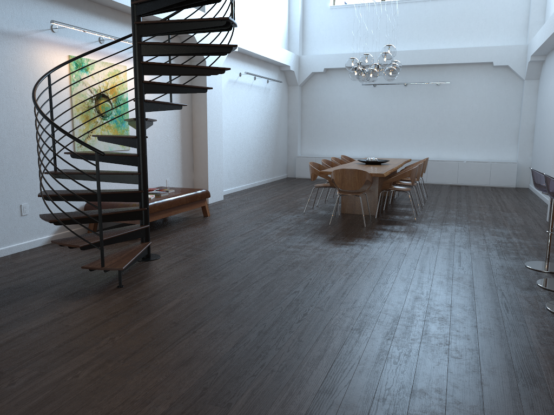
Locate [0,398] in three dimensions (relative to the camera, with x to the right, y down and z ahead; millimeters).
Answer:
(-1433, 991, 2485)

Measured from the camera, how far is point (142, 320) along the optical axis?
3.51 meters

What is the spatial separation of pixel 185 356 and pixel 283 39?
442 inches

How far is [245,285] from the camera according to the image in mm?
4289

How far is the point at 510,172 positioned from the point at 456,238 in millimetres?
6419

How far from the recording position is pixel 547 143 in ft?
31.5

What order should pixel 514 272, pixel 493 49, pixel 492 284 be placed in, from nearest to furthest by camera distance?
pixel 492 284 < pixel 514 272 < pixel 493 49

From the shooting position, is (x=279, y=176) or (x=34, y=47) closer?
(x=34, y=47)

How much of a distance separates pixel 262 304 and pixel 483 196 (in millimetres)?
7755

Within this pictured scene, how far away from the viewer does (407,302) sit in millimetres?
3903

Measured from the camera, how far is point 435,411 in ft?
7.86

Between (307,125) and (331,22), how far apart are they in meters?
2.81

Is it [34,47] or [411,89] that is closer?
[34,47]

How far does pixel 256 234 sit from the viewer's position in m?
6.33

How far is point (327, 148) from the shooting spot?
13.5 meters

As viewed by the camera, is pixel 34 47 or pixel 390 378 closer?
pixel 390 378

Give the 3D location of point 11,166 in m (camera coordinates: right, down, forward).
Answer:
(-2.90, -0.45, 5.23)

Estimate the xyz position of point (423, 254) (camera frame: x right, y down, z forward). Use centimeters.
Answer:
(164, 53, 538)

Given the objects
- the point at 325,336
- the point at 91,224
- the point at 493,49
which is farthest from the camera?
the point at 493,49

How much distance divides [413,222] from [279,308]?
4048mm

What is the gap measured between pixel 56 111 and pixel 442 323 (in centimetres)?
490

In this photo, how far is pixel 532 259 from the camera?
205 inches

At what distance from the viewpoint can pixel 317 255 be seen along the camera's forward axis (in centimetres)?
531
